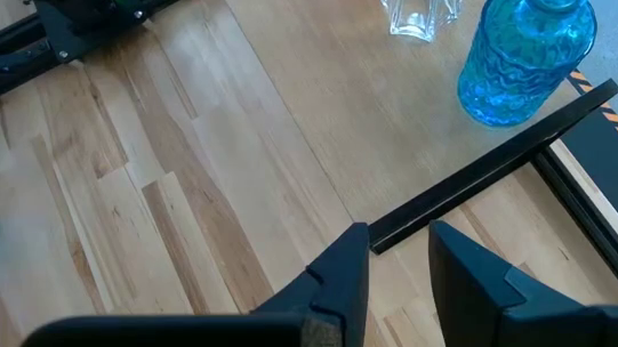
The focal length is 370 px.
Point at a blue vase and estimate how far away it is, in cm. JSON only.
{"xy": [537, 25], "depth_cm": 18.9}
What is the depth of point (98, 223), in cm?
43.8
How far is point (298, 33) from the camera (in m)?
0.313
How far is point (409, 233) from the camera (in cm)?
40.4
